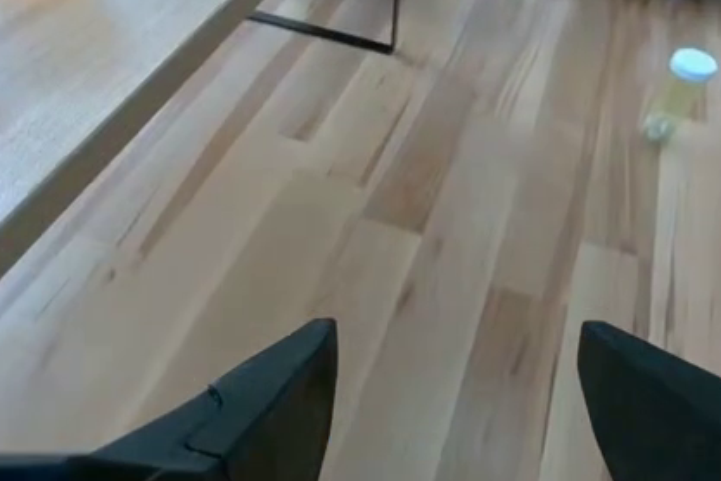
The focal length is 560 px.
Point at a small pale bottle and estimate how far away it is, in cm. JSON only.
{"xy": [694, 66], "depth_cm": 34.0}
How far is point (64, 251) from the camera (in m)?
0.29
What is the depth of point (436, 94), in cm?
39.7
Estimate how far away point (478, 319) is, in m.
0.29
